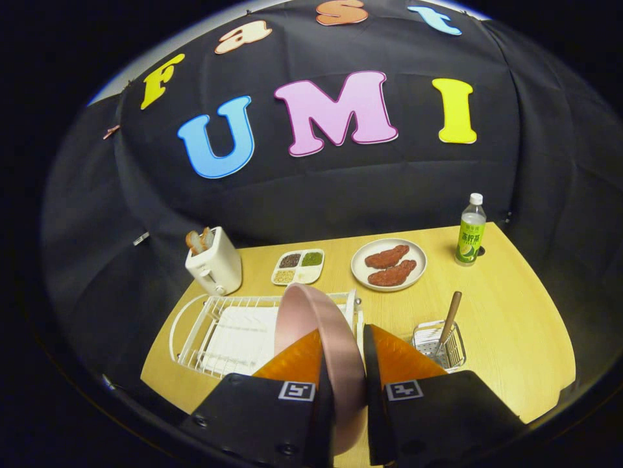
Q1. The white toaster @ <215, 263> — depth?
A1. The white toaster @ <215, 263> has a depth from the camera of 54.0 cm.

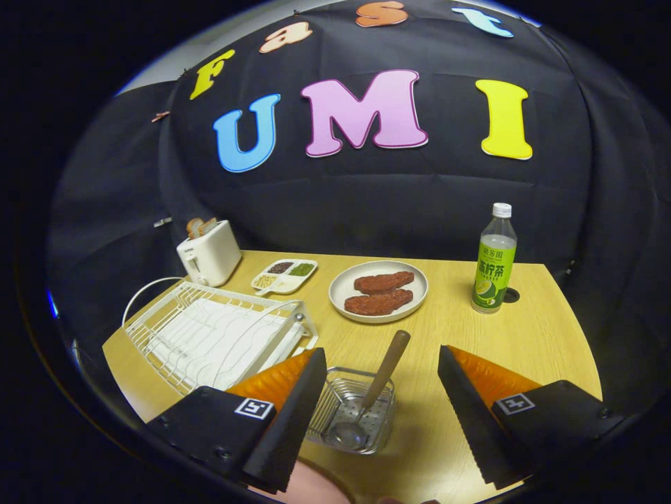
Q2. The spoon @ <376, 386> — depth?
A2. The spoon @ <376, 386> has a depth from the camera of 18.0 cm.

